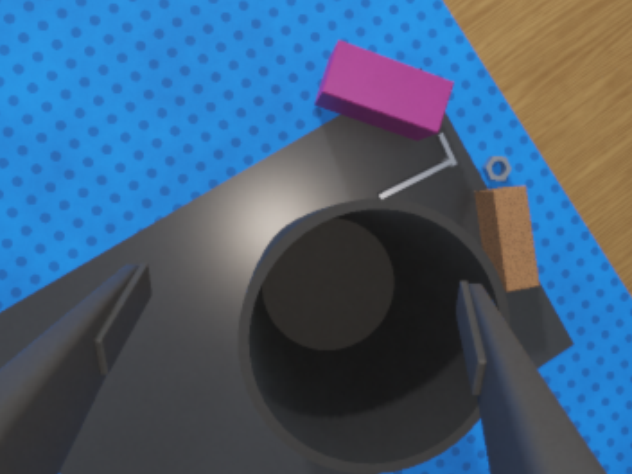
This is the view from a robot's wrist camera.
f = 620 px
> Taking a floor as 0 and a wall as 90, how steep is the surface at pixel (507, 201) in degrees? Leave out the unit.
0
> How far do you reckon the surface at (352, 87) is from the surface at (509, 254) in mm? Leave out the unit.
144
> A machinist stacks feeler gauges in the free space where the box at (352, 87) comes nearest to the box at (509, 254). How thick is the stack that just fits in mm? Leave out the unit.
53
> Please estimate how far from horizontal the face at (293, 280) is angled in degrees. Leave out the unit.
0
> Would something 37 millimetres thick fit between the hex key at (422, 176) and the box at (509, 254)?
no
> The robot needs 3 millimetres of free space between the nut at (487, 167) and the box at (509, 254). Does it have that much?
yes
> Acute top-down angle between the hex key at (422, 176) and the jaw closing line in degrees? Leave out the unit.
29
